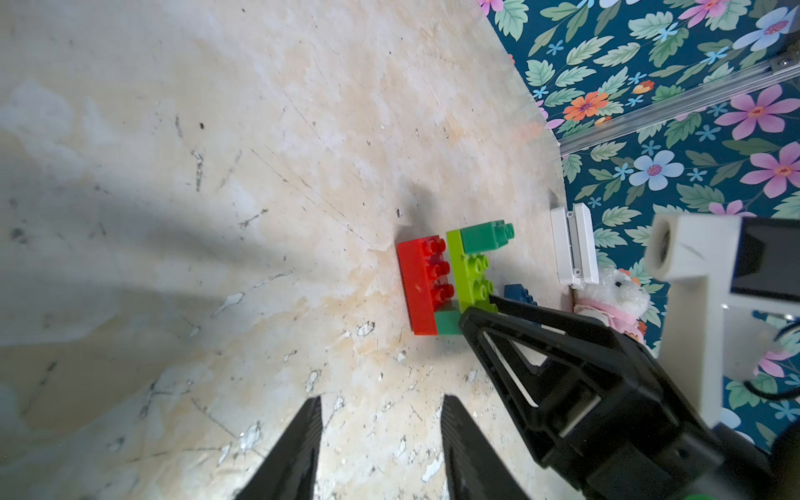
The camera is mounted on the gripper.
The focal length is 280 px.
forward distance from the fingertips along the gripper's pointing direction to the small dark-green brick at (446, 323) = 85 mm
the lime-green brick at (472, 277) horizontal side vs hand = Right
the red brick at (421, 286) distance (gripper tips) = 108 mm
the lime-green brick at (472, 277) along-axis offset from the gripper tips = 86 mm
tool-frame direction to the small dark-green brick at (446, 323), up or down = Down
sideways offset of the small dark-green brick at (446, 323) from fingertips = Right: 40 mm
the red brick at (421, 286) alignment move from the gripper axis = Right: 25 mm / down: 21 mm
